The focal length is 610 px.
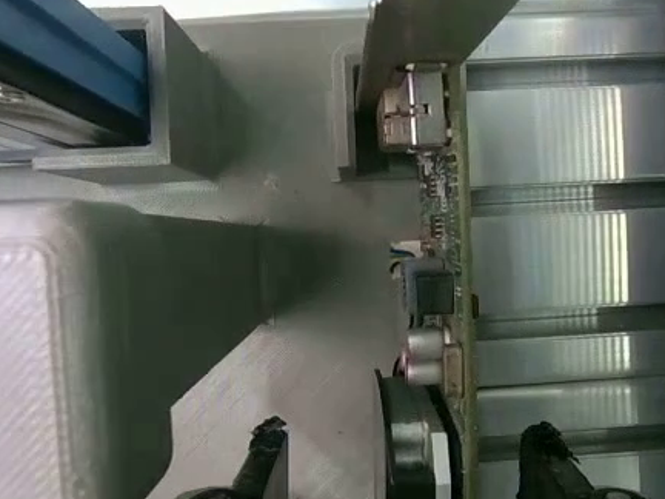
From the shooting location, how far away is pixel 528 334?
19.0cm

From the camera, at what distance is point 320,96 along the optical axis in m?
0.186

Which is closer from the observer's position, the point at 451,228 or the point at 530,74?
the point at 451,228

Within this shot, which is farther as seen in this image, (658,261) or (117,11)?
(658,261)

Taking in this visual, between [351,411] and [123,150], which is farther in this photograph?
[351,411]

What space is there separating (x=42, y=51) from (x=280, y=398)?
4.72 inches

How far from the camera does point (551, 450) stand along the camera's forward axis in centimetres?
12.8

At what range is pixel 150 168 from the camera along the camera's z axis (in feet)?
0.509

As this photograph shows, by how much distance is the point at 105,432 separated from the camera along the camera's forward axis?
0.049 meters

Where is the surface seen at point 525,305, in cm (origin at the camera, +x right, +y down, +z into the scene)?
(6.2, 1.8, 19.0)

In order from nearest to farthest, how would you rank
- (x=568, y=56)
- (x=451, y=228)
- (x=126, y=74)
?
(x=451, y=228), (x=126, y=74), (x=568, y=56)

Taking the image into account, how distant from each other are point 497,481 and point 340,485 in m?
0.051

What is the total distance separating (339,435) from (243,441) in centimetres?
3.0

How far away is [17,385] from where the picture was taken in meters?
0.047

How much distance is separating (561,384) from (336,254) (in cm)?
8.4

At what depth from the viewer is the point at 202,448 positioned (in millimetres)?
191

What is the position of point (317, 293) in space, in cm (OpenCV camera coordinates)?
(-0.4, 1.4, 18.8)

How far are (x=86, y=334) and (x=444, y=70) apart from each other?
78 millimetres

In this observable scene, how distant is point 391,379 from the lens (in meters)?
0.134

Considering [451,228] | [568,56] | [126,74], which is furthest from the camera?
[568,56]

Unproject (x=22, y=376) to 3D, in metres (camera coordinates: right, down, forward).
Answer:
(-0.023, 0.010, 0.047)

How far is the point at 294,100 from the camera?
186mm
